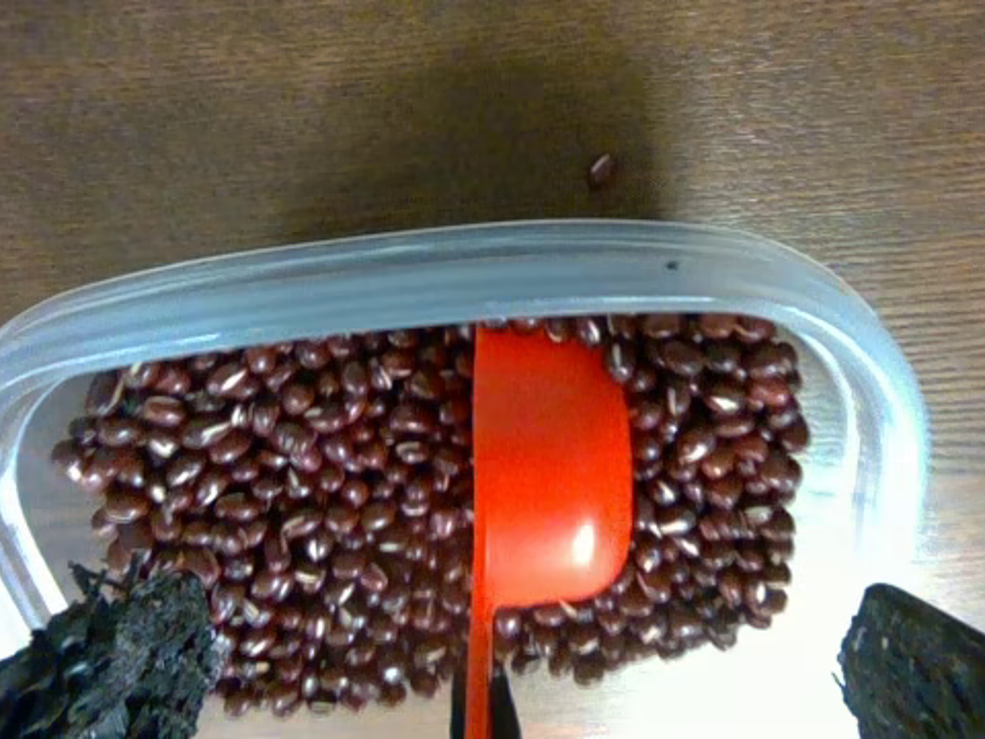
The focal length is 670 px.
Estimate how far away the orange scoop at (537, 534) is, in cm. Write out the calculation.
Real span ≈ 2.8 cm
Opposite edges: (474, 533), (627, 536)
Apparent span = √((627 - 474)² + (536 - 533)²) = 153 px
Distance from the camera = focal length × real span / apparent span = 670 × 2.8 / 153 = 12.3 cm
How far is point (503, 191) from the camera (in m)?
0.158
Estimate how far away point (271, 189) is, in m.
0.156
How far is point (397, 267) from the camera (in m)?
0.093
